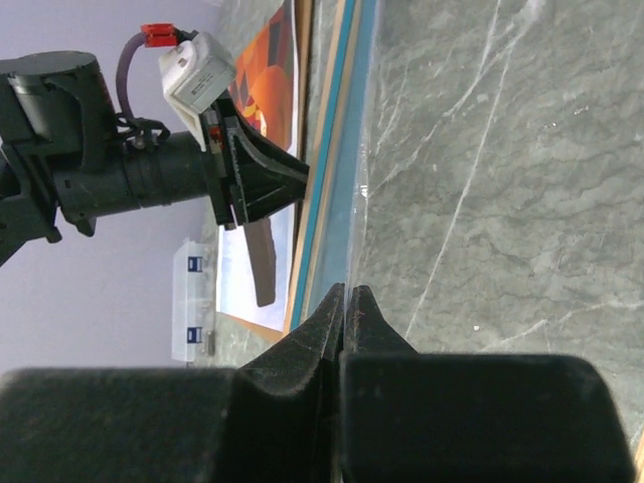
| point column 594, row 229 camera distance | 0.188 m |
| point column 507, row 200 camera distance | 0.232 m |
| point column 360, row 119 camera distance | 0.376 m |
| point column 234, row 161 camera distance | 0.358 m |
